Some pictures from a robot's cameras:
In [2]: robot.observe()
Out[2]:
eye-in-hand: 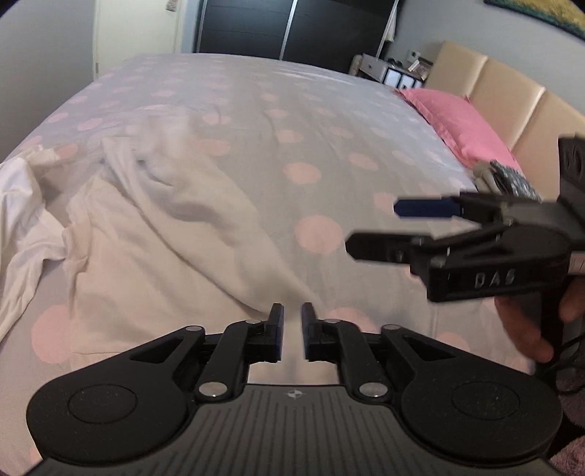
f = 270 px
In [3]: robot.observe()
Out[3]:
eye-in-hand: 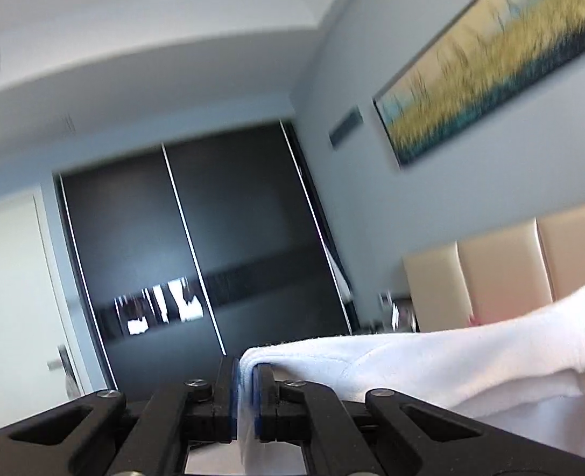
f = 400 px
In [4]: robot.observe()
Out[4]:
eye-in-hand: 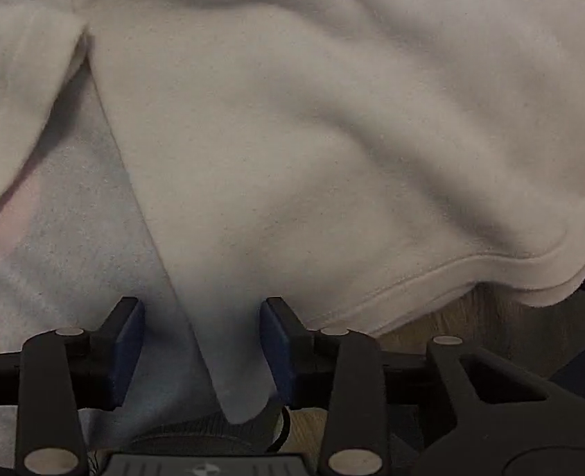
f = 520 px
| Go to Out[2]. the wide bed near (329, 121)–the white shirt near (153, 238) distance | 24 inches |
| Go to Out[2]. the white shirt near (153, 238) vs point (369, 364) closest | Point (369, 364) |
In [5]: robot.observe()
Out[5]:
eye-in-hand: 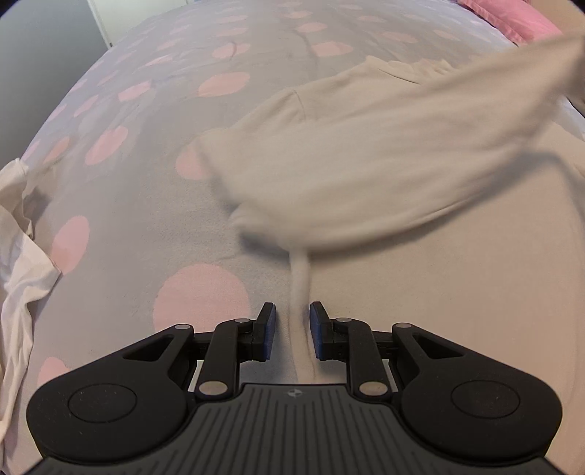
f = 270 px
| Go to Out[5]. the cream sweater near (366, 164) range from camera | 8 inches |
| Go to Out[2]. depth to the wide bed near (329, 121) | 29 inches |
